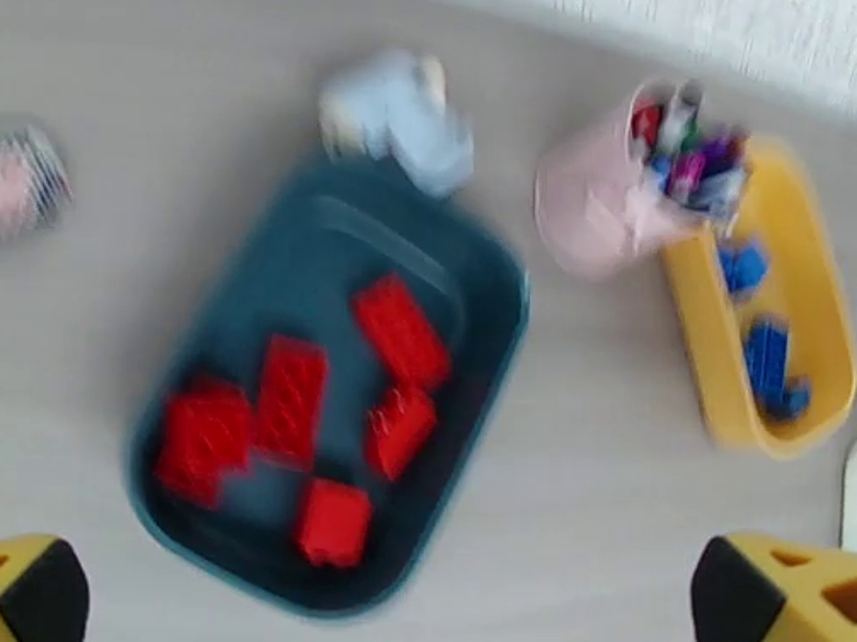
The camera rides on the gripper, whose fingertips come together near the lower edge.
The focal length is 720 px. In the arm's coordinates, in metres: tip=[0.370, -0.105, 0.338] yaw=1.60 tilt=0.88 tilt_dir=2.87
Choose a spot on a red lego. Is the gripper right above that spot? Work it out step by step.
Red lego: at (333, 532)
Spot straight below the gripper: (178, 522)
Error right in the image ~ 0.084 m
Error up in the image ~ -0.002 m
Image right, in the arm's axes = (cos(yaw), sin(yaw)) = (cos(1.60), sin(1.60)) = (-0.029, 1.000)
Image up, in the arm's axes = (-sin(yaw), cos(yaw)) = (-1.000, -0.029)
Move = error right * image right + error up * image up = 0.084 * (-0.029, 1.000) + (-0.002) * (-1.000, -0.029) = (0.000, 0.084) m
Goal = tip + move = (0.370, -0.105) + (0.000, 0.084) = (0.370, -0.021) m
Distance to move = sqrt(0.000**2 + 0.084**2) = 0.084 m
Lined up (within 0.02 m)? 0.084 >= 0.02, so no
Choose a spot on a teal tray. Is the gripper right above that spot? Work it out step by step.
Teal tray: at (346, 222)
Spot straight below the gripper: (178, 522)
Error right in the image ~ 0.095 m
Error up in the image ~ 0.187 m
Image right, in the arm's axes = (cos(yaw), sin(yaw)) = (cos(1.60), sin(1.60)) = (-0.029, 1.000)
Image up, in the arm's axes = (-sin(yaw), cos(yaw)) = (-1.000, -0.029)
Move = error right * image right + error up * image up = 0.095 * (-0.029, 1.000) + 0.187 * (-1.000, -0.029) = (-0.190, 0.090) m
Goal = tip + move = (0.370, -0.105) + (-0.190, 0.090) = (0.180, -0.015) m
Distance to move = sqrt((-0.190)**2 + 0.090**2) = 0.210 m
Lined up (within 0.02 m)? 0.210 >= 0.02, so no
